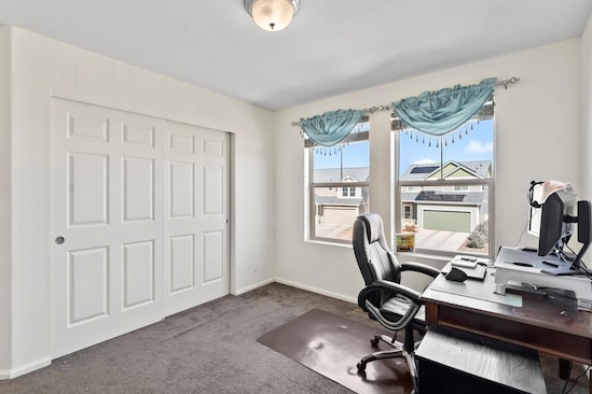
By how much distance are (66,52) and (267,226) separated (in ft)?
9.07

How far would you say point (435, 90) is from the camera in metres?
2.77

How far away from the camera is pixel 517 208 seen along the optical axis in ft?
8.17

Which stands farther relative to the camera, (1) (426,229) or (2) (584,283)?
(1) (426,229)

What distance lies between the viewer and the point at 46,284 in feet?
6.78

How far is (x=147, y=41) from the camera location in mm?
2093

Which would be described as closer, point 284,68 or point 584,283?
point 584,283

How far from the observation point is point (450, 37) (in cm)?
215

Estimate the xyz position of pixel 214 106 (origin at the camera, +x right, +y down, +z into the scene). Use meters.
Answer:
(-0.93, -1.02, 3.21)

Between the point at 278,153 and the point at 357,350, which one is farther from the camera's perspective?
the point at 278,153

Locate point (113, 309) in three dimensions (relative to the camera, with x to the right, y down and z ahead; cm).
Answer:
(-158, 97, 247)

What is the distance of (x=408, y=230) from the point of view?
308cm

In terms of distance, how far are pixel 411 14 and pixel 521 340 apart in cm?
186

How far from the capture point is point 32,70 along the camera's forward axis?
1.97 m

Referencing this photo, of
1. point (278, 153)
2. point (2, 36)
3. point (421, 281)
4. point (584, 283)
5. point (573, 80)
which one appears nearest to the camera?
point (584, 283)

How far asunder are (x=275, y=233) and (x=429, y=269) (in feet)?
7.17

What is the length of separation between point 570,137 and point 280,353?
107 inches

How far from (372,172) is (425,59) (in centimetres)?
117

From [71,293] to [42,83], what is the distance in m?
1.61

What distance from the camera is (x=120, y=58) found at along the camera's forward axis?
93.3 inches

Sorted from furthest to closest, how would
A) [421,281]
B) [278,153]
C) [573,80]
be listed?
[278,153], [421,281], [573,80]

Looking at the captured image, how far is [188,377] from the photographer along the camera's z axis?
1.98m

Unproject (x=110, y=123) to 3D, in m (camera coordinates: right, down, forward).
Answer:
(-1.60, -0.64, 2.42)
